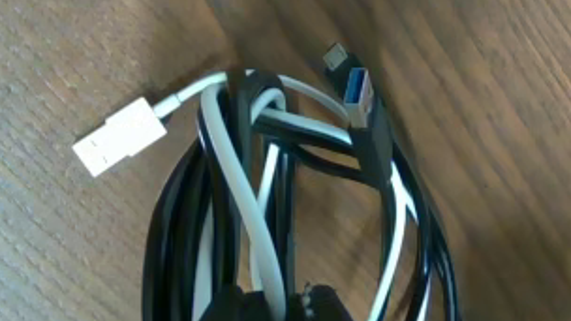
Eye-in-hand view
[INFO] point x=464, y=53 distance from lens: 23 cm.
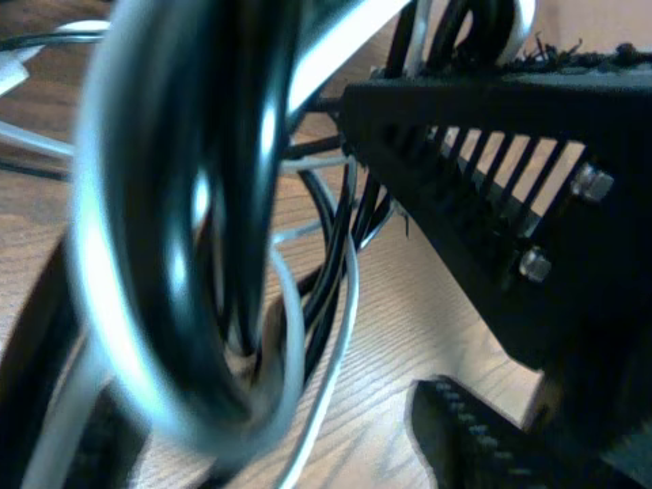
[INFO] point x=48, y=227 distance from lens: 16 cm.
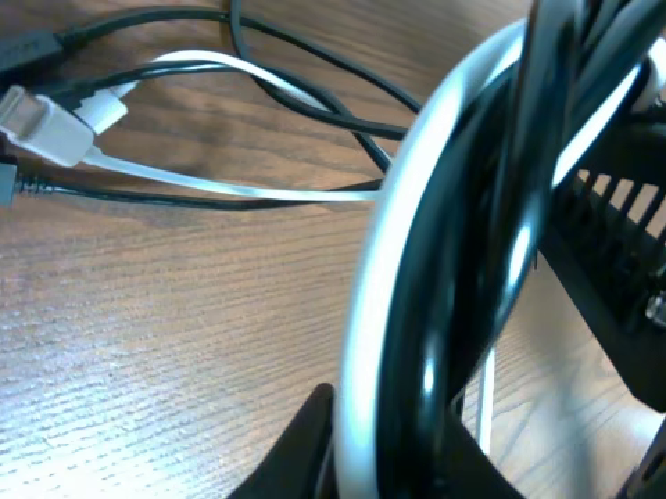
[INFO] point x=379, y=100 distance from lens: 26 cm.
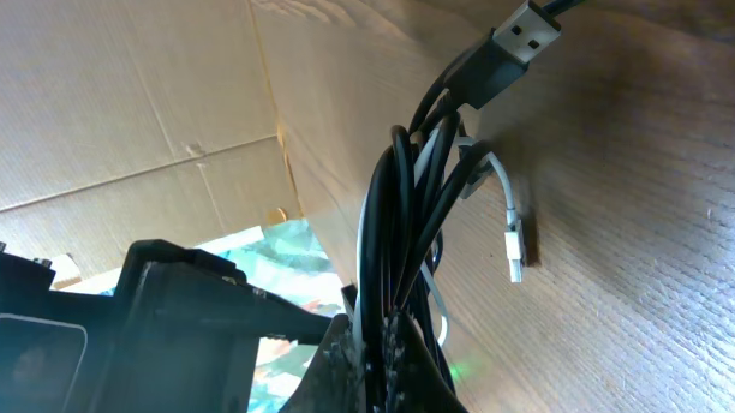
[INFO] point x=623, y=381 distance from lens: 15 cm.
